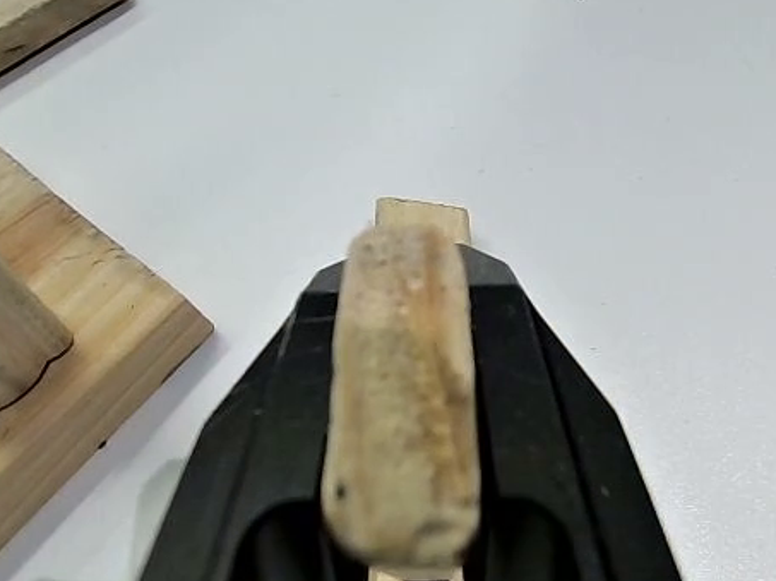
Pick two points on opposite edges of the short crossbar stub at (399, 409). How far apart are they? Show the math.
True size ≈ 1.7 cm
Edges: (329, 409), (477, 409)
Size in the image = 477 - 329 = 148 px
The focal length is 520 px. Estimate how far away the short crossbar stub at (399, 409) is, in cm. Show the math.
Depth = focal length × true size / size in the image = 520 × 1.7 / 148 = 6.0 cm
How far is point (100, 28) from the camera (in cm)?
26.9
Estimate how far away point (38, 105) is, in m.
0.244
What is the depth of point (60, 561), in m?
0.150
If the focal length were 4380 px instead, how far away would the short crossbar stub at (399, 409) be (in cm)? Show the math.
Depth = focal length × true size / size in the image = 4380 × 1.7 / 148 = 50.3 cm
